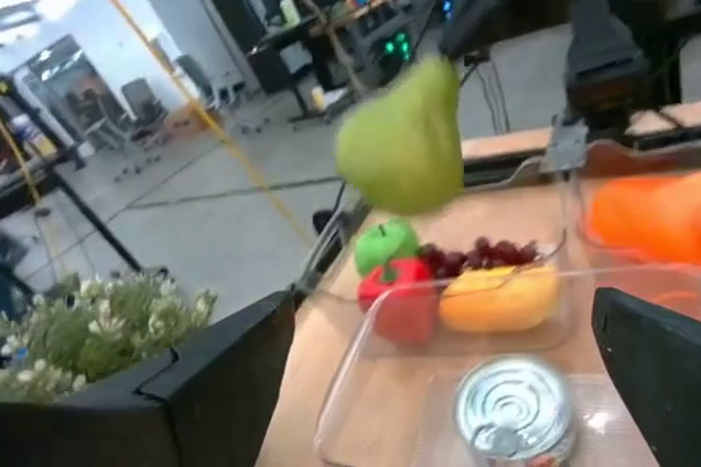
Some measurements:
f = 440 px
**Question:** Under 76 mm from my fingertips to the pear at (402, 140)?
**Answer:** Nope

